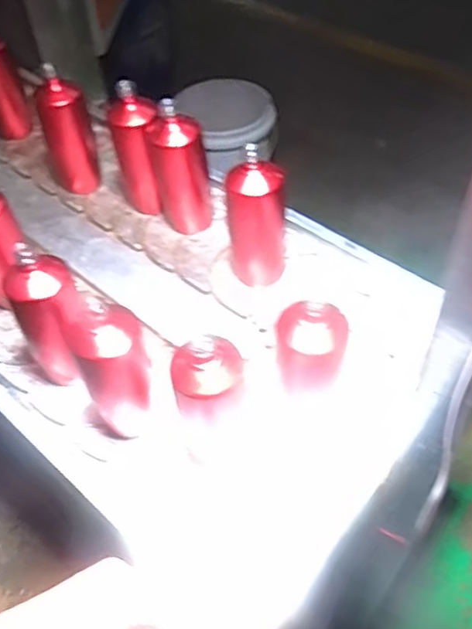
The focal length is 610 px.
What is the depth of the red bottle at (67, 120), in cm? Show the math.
Endpoints: (48, 62), (78, 194)
True size: about 22.9 cm
Size in the image = sqrt((78 - 48)^2 + (194 - 62)^2) = 135 px
Distance = focal length * true size / size in the image = 610 * 22.9 / 135 = 103.5 cm
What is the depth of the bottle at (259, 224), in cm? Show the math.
Endpoints: (254, 144), (254, 286)
True size: about 20.1 cm
Size in the image = 286 - 144 = 142 px
Distance = focal length * true size / size in the image = 610 * 20.1 / 142 = 86.3 cm
